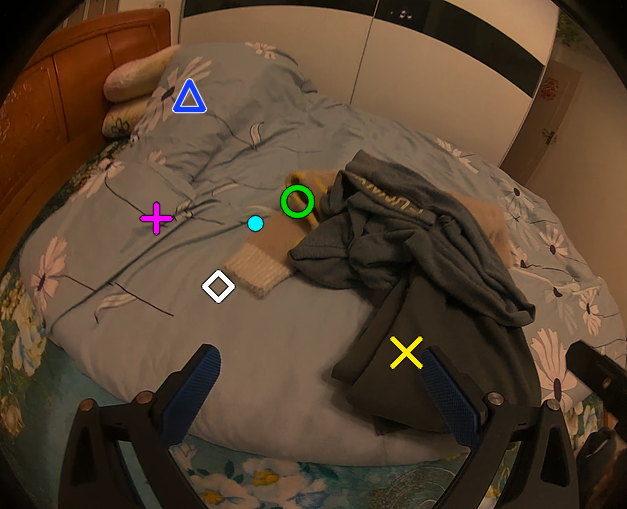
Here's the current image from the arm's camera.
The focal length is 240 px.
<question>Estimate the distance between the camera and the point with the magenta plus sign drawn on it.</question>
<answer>about 30.6cm</answer>
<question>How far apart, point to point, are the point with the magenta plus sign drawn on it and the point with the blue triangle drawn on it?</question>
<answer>about 31.7cm</answer>
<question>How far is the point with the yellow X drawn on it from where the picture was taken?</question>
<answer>about 20.8cm</answer>
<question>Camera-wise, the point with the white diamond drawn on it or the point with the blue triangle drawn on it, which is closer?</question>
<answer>the point with the white diamond drawn on it</answer>
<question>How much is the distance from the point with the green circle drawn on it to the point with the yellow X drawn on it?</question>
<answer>about 23.6cm</answer>
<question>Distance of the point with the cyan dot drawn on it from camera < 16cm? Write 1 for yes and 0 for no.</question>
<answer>0</answer>
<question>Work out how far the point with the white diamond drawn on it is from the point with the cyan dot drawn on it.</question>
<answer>about 11.9cm</answer>
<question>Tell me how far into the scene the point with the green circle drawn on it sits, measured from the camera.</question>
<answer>about 32.3cm</answer>
